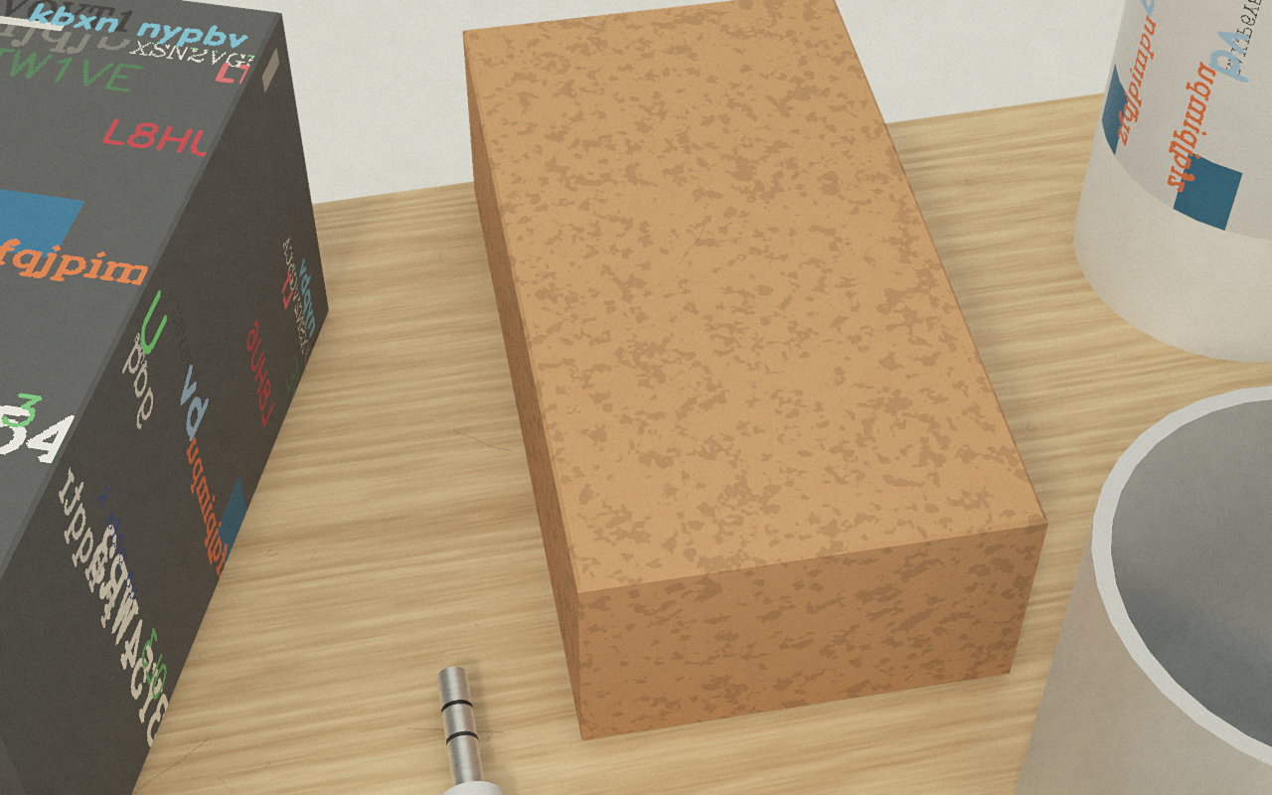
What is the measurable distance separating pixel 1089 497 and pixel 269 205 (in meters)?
0.193

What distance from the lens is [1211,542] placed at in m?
0.365

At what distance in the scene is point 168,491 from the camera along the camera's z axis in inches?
15.47

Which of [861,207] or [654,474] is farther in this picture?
[861,207]

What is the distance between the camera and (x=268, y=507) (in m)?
0.447

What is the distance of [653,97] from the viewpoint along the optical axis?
460mm

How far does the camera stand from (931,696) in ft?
1.360

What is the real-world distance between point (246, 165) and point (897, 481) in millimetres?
148

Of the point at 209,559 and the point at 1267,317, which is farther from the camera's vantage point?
the point at 1267,317

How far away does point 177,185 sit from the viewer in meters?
0.383

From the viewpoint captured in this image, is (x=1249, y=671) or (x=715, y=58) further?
(x=715, y=58)

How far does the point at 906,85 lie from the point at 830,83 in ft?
4.060

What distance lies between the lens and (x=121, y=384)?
361mm

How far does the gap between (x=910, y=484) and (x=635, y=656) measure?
0.205ft

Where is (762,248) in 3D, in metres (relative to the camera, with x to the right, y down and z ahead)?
(0.027, -0.032, 0.427)

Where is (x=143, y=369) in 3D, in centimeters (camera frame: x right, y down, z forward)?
(-9.1, -0.5, 37.0)

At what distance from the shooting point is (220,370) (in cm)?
41.3

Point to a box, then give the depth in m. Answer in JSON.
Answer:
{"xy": [738, 370], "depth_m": 0.404}
